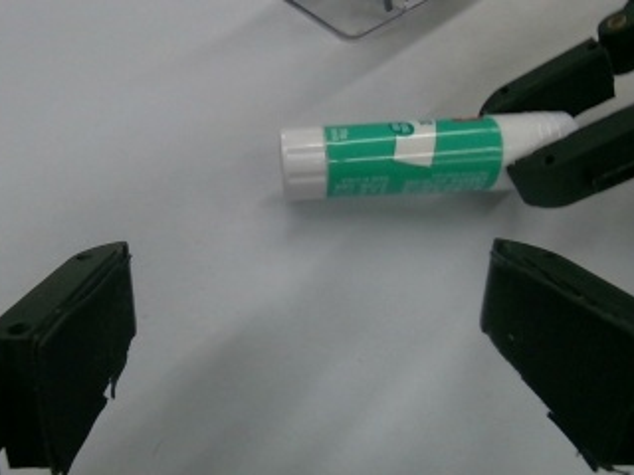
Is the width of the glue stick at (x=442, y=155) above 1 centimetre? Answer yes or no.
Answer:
Yes
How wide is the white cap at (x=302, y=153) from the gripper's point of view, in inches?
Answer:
0.6 inches
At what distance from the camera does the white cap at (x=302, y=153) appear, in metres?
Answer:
0.144 metres
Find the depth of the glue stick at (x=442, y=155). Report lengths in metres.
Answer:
0.141 metres
